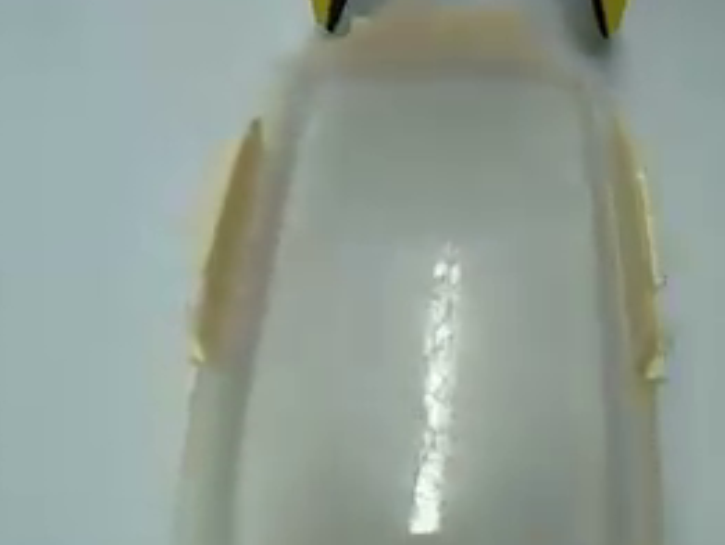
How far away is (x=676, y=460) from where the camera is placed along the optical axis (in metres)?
0.121

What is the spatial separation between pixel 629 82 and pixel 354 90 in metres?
0.094

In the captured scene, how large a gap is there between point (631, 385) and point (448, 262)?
0.057 meters

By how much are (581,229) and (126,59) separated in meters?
0.194

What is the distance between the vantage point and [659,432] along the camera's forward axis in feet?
0.410

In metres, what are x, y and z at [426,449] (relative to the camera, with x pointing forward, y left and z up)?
(0.131, -0.014, -0.041)

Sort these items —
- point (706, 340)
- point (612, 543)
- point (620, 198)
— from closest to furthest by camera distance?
point (612, 543)
point (706, 340)
point (620, 198)

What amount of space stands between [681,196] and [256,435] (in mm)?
138

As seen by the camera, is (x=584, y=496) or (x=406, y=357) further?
(x=406, y=357)

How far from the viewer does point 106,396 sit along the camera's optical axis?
0.494ft

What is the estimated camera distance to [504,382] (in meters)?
0.137

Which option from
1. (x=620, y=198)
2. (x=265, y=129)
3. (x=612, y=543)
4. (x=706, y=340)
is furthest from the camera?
(x=265, y=129)

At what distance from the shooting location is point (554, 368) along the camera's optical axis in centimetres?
13.6

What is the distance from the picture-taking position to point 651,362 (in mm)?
134

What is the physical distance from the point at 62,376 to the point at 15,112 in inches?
5.62

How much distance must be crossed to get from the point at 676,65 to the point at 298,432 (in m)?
0.181

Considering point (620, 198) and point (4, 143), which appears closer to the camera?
point (620, 198)

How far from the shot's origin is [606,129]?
0.173 metres

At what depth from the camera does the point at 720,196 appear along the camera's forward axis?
6.16 inches

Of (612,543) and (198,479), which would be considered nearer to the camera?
(612,543)

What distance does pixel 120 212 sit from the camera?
18.2cm

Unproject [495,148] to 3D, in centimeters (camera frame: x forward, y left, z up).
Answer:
(17.2, -3.9, 3.8)

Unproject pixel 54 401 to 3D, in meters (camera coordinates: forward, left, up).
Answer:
(0.153, 0.091, -0.033)
